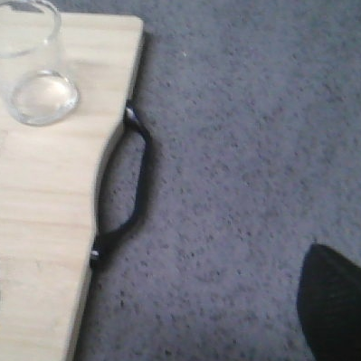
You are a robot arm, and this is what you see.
Question: Approach-axis distance from fingertips to the black handle at pixel <143, 177>, please. (Unit: cm) Round it.
Answer: Approx. 13 cm

